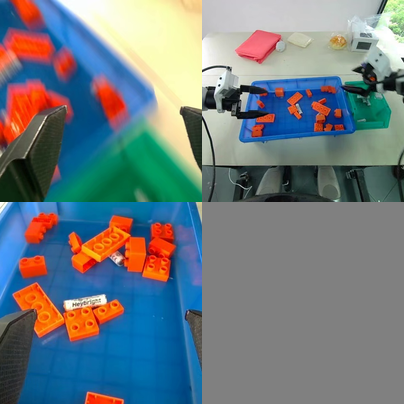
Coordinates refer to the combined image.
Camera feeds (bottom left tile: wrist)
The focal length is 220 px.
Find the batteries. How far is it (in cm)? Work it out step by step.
Pixel: (85, 302)
Edge pixels: (64, 305), (106, 299)
Size in the image = sqrt((106 - 64)^2 + (305 - 299)^2) = 42 px
Actual size ≈ 4.5 cm
Depth = focal length * actual size / size in the image = 220 * 4.5 / 42 = 23.6 cm
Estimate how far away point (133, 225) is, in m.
0.325
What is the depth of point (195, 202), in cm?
27.1
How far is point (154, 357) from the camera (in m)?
0.206
